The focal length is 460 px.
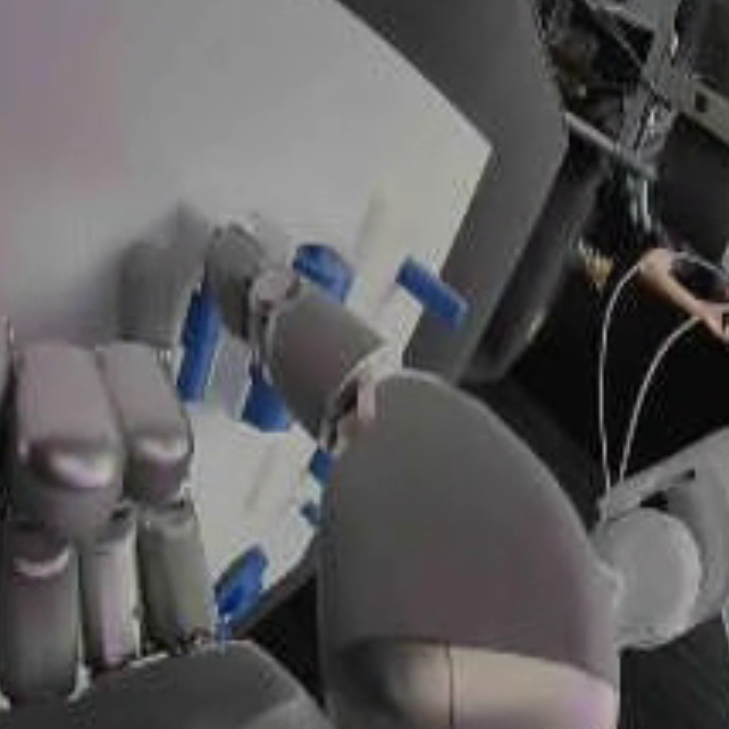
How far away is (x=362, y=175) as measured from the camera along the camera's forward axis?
19.4 cm

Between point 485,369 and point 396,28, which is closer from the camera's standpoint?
point 396,28

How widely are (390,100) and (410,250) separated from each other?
0.102 m

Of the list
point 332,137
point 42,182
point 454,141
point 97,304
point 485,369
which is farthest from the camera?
point 485,369

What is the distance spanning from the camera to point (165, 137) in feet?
0.347

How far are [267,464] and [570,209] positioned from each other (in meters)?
1.393

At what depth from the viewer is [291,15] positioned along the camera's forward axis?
0.396 feet

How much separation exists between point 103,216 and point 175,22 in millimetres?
44

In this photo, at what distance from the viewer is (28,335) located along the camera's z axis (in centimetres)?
9.6

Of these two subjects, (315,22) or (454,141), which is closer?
(315,22)

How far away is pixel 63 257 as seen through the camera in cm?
9.5

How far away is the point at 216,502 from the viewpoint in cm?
23.5

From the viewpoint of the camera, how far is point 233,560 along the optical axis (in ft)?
1.017

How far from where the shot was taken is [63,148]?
3.25 inches

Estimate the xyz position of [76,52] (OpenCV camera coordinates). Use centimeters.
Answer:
(-5.7, -5.5, 7.5)

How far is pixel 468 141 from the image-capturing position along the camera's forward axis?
0.286 metres

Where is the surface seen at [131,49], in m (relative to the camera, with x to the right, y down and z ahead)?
(-0.049, -0.059, 0.086)

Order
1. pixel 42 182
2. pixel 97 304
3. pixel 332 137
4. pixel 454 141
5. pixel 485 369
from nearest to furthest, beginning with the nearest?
1. pixel 42 182
2. pixel 97 304
3. pixel 332 137
4. pixel 454 141
5. pixel 485 369

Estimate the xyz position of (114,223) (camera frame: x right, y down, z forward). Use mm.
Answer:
(-63, -31, 104)

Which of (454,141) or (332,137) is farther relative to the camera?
(454,141)

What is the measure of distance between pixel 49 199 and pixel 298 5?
0.278 feet

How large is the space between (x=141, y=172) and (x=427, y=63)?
152 millimetres

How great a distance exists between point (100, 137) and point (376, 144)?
4.93 inches
